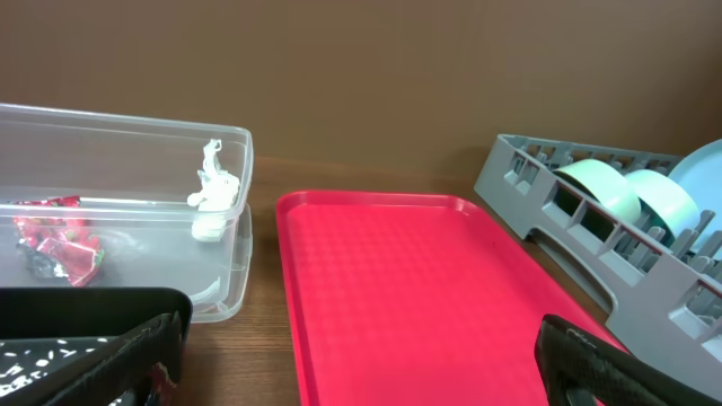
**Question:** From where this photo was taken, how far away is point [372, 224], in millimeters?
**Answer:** 475mm

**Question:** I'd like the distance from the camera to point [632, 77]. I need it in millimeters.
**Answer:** 638mm

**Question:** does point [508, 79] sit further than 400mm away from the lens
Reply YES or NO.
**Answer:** YES

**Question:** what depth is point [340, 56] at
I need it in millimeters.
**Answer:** 542mm

